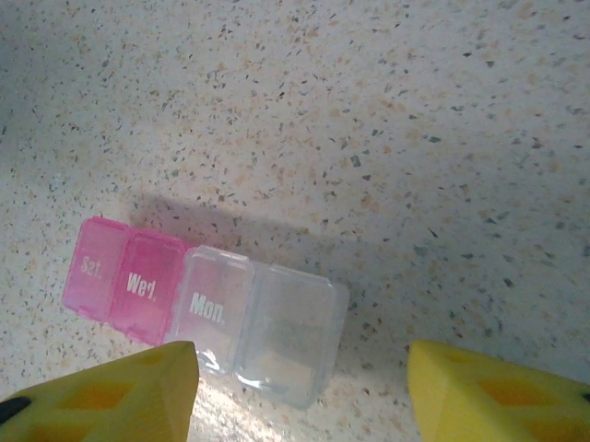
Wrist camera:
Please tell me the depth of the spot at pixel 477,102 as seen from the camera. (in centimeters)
about 12.2 cm
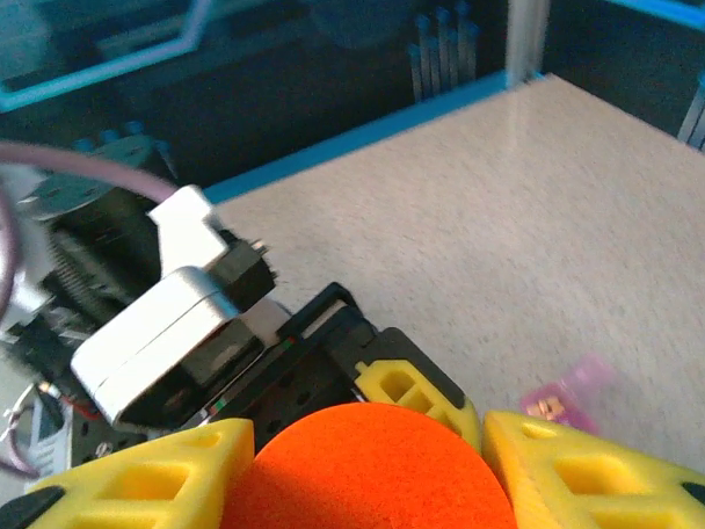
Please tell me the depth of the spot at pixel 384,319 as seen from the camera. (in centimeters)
about 49.9 cm
